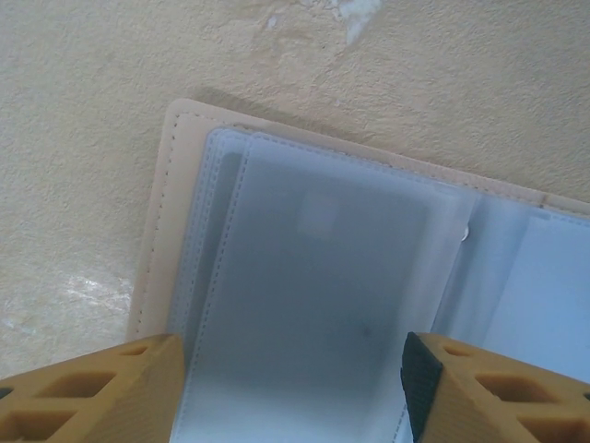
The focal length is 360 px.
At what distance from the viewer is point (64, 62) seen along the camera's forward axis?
0.097m

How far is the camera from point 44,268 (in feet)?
0.342

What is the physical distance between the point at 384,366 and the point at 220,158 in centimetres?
7.2

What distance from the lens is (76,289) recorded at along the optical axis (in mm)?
105

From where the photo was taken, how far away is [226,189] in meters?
0.093

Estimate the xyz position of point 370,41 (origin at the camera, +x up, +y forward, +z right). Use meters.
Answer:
(0.047, 0.095, 0.020)

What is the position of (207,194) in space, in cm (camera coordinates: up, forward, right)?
(0.6, 9.4, -2.2)

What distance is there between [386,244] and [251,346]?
0.046 m

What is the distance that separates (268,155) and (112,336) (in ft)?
0.231

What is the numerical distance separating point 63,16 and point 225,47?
43 millimetres

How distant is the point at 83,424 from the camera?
0.055 m

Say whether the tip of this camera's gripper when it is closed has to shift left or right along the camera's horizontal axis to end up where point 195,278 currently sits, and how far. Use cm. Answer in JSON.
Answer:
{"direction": "left", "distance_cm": 2.7}

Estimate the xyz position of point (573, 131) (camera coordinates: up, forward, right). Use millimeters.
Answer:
(24, 98, 77)

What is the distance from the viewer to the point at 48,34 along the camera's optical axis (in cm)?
9.6

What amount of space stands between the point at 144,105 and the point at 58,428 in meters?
0.076

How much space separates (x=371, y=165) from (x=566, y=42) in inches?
2.43

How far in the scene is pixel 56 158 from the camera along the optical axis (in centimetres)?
10.0

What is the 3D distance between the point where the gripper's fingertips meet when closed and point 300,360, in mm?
7

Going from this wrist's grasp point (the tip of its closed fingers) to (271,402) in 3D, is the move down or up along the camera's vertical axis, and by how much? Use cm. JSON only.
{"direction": "down", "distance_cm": 1.7}

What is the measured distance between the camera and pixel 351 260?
3.72 inches

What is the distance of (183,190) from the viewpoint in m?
0.098

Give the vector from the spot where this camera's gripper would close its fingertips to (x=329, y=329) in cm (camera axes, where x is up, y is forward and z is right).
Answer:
(0.4, 0.4, 0.9)
